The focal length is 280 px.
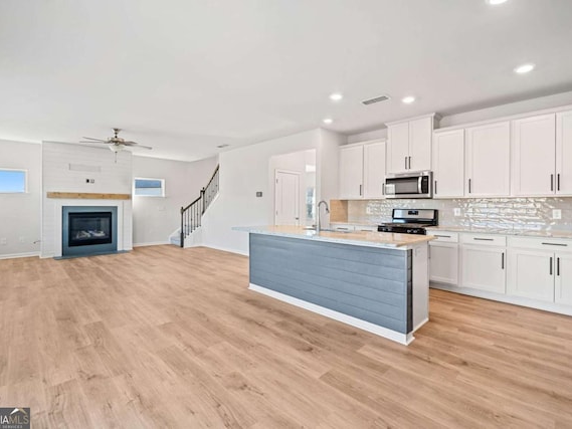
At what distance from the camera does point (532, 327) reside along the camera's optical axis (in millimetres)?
3064

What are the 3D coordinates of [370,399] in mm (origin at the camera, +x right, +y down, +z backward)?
(567, 1243, -1907)

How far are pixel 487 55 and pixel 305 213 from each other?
16.6 ft

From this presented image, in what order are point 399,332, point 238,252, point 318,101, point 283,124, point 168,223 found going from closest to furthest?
point 399,332 → point 318,101 → point 283,124 → point 238,252 → point 168,223

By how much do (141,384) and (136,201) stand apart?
7893mm

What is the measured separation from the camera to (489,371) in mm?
2230

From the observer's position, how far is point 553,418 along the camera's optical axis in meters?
1.74

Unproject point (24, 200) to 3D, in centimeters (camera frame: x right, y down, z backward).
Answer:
(-646, -35, -707)

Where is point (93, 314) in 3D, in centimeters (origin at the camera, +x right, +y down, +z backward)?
(-226, 118, -336)

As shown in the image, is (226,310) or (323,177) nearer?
(226,310)

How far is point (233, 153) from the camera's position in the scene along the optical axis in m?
7.72

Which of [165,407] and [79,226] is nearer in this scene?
[165,407]

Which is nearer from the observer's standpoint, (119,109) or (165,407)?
(165,407)

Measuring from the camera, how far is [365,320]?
2.96 m

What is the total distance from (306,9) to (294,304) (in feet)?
10.3

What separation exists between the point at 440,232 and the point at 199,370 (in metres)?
3.79

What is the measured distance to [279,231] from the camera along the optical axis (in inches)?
144

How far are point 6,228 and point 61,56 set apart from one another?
6206mm

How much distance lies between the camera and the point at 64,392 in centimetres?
197

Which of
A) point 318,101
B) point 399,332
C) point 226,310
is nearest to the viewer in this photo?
point 399,332

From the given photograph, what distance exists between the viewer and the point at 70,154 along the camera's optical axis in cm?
722

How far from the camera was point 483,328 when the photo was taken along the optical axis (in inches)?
119

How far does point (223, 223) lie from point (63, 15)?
19.7 feet
